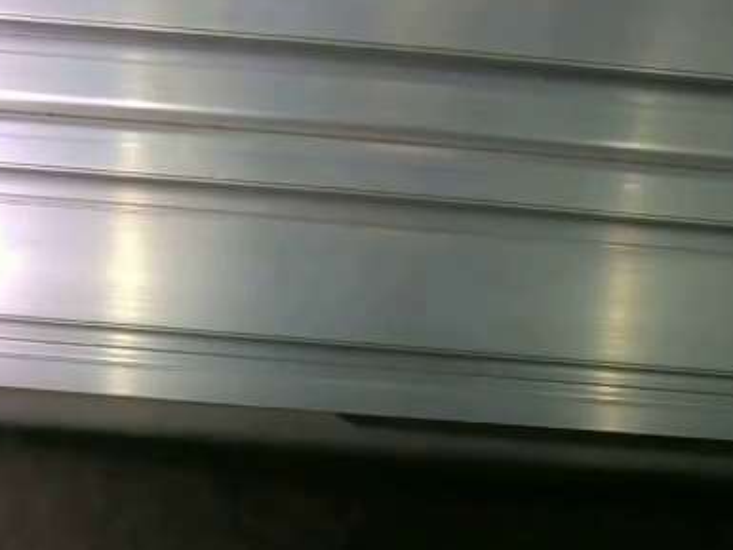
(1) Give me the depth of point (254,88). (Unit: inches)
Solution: Approximately 8.0 in.
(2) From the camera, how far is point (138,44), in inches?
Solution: Somewhere near 8.0 in.
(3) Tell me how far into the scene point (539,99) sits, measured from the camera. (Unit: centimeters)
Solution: I'd estimate 20.4 cm.
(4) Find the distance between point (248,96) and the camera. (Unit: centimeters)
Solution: Maybe 20.2 cm.
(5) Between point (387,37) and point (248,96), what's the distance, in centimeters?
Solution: Roughly 4.0 cm in a straight line.
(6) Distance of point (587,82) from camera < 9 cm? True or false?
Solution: false
